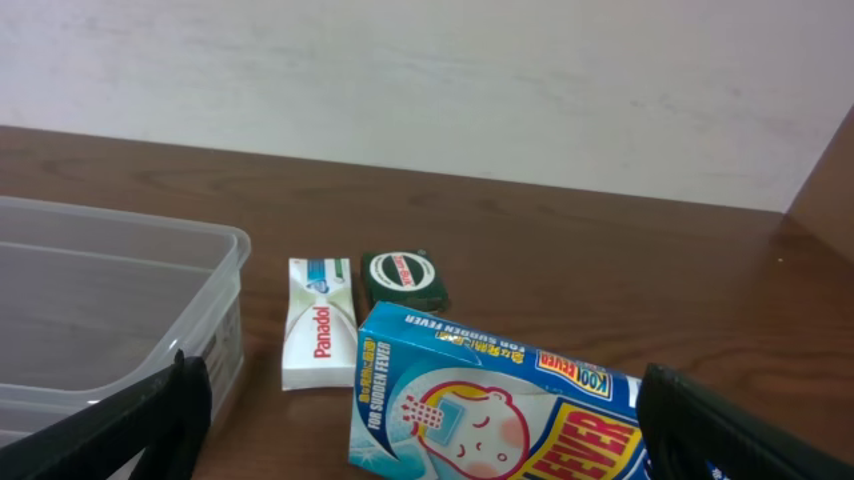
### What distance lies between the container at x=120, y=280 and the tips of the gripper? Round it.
28 centimeters

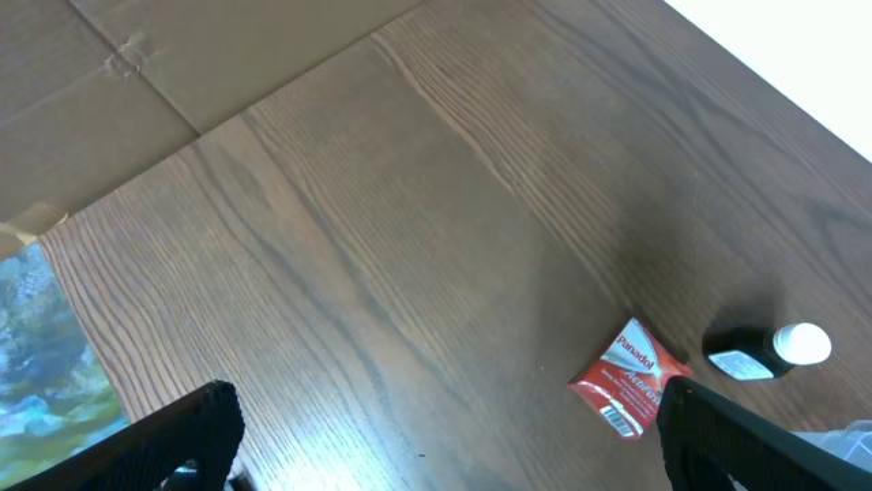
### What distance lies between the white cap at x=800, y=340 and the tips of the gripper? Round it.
37 centimeters

